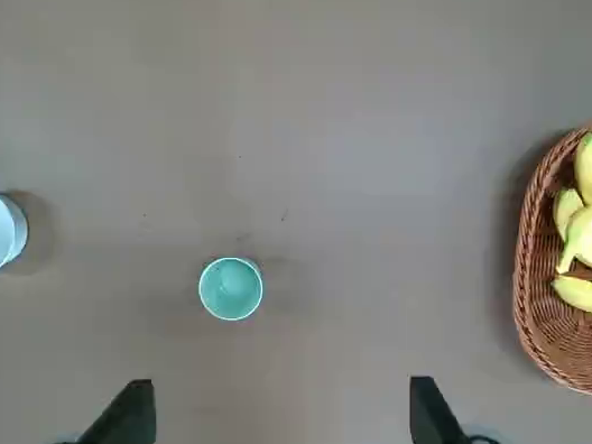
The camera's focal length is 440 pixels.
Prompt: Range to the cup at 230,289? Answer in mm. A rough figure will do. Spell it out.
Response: five hundred eighty-six millimetres

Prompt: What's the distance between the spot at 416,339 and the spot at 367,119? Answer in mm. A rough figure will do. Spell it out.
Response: three hundred ten millimetres

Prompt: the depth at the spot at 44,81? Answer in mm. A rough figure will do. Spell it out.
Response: six hundred five millimetres

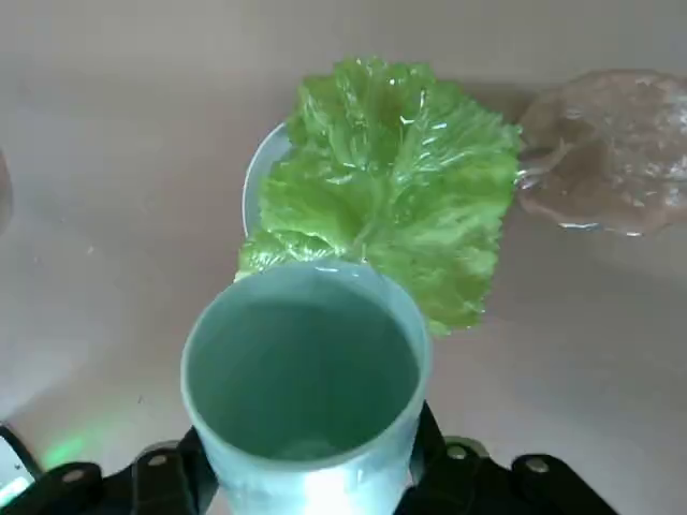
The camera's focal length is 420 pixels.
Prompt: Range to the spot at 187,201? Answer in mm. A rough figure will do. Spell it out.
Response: three hundred twenty-one millimetres

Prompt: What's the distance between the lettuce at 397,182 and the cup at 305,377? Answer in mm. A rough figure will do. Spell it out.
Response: eighty-eight millimetres

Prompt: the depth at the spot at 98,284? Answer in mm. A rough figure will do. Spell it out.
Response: four hundred nineteen millimetres

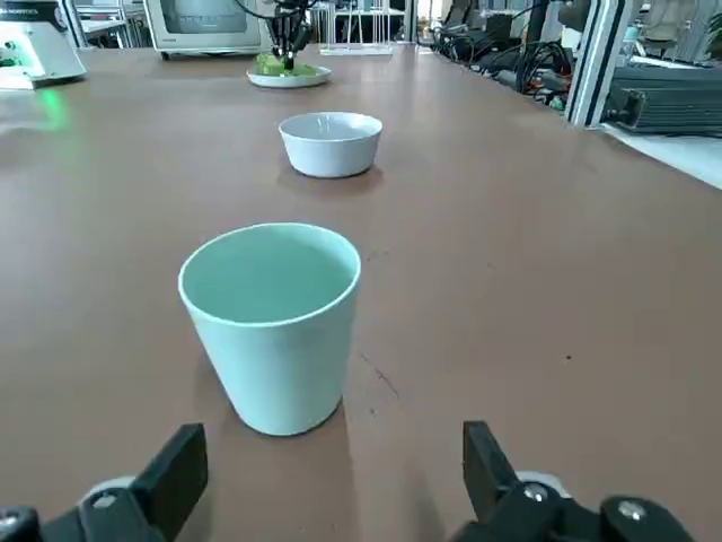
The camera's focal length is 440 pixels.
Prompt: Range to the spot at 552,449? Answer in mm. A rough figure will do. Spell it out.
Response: two hundred seven millimetres

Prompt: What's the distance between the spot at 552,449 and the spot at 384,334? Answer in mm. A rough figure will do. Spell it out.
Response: one hundred twelve millimetres

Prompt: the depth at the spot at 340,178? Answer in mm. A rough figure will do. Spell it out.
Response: four hundred eighty-nine millimetres

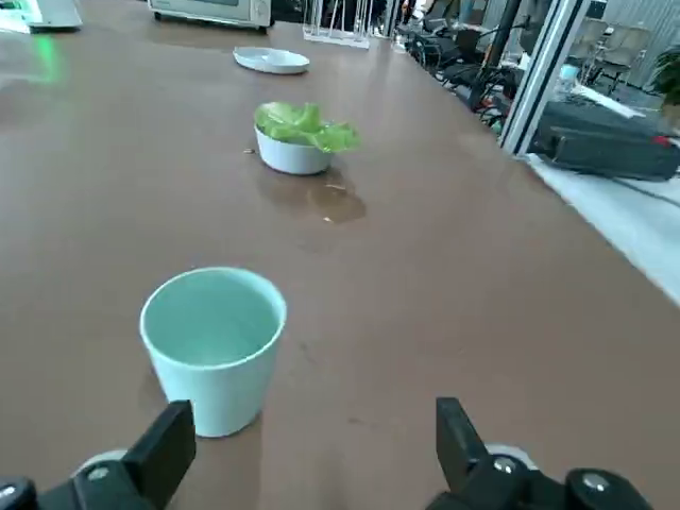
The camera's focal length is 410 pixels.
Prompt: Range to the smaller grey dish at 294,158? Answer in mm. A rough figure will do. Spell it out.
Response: five hundred twenty-nine millimetres

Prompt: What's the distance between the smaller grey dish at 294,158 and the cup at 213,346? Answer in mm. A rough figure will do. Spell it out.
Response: three hundred fifteen millimetres

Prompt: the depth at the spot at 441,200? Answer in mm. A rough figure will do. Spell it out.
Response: five hundred sixty-four millimetres

